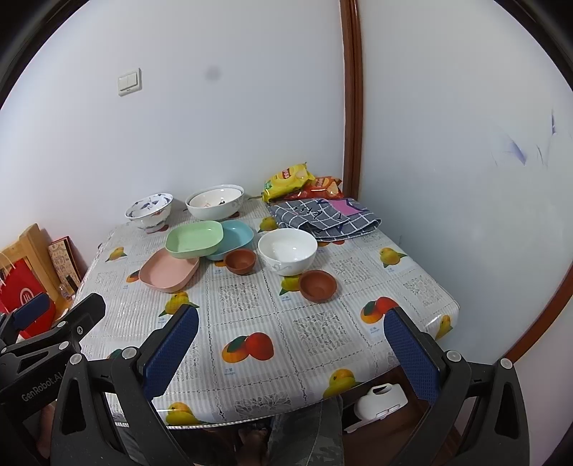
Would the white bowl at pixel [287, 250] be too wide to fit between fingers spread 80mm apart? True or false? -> True.
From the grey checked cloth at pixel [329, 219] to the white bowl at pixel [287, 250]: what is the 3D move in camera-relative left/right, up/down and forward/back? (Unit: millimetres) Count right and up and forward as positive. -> [-114, -83, -107]
